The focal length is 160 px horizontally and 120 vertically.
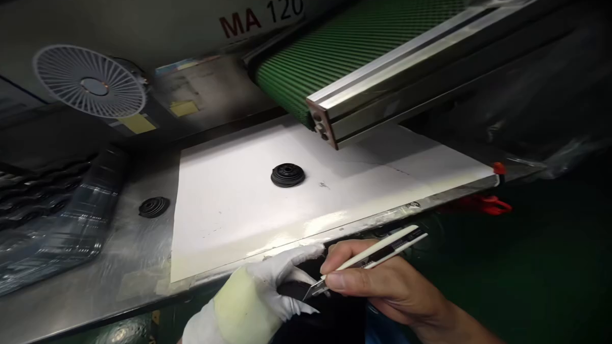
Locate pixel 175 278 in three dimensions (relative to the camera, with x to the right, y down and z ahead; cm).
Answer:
(-20.4, 22.2, 21.2)

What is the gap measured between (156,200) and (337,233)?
38.3cm

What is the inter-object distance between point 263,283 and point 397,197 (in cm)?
25.4

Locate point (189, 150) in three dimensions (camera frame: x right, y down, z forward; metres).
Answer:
(-0.380, -0.094, 0.463)

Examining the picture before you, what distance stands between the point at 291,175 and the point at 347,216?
131 millimetres

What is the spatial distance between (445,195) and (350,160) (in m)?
0.16

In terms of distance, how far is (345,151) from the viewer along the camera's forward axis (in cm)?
37.6

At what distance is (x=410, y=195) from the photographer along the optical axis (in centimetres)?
29.6

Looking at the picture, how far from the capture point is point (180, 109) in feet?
1.40

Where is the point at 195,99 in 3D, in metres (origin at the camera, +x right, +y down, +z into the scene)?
(-0.331, -0.290, 0.429)

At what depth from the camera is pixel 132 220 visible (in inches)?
11.26

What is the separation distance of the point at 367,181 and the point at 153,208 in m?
0.45

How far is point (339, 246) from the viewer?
0.590 ft

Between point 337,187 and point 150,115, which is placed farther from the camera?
point 150,115

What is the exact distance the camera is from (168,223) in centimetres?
27.7

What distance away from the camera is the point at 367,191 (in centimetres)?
30.4

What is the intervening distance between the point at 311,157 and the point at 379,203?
17.6cm

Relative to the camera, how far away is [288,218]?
0.28m

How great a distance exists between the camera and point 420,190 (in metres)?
0.30
